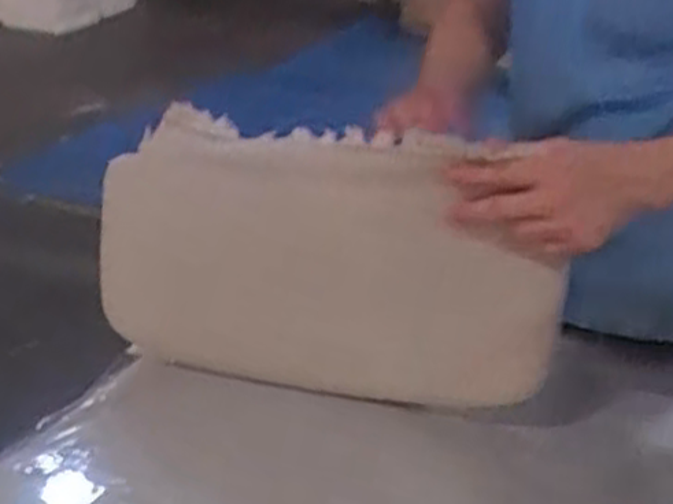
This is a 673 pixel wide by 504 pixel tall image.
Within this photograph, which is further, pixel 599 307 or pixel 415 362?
pixel 599 307

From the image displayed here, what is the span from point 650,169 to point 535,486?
0.961ft

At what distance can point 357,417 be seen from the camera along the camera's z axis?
36.33 inches

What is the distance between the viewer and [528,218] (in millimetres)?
763

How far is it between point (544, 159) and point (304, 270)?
0.273 m

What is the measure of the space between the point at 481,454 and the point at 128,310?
393mm

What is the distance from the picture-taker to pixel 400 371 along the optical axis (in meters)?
0.908

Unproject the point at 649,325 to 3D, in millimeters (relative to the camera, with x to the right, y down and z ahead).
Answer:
(339, 80, 1017)

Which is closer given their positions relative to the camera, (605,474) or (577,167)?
(577,167)

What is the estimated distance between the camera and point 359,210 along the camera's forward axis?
0.834m

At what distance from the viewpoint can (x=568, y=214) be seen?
29.42 inches

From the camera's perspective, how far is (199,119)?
915 mm

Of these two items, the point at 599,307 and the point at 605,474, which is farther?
the point at 599,307

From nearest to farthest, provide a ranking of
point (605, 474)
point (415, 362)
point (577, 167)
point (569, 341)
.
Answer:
point (577, 167) → point (605, 474) → point (415, 362) → point (569, 341)

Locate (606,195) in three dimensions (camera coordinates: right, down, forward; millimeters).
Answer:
(210, -44, 731)

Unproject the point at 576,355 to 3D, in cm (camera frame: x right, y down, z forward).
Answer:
(24.9, 10.7, 97.5)

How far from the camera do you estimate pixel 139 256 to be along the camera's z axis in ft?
3.220

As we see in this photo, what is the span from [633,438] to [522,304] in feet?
0.611

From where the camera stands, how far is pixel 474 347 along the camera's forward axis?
34.27 inches

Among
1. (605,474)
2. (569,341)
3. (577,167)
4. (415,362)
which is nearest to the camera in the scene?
(577,167)

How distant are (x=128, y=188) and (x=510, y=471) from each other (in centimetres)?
46.6

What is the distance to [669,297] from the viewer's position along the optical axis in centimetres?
99.1

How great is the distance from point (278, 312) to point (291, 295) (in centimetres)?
2.5
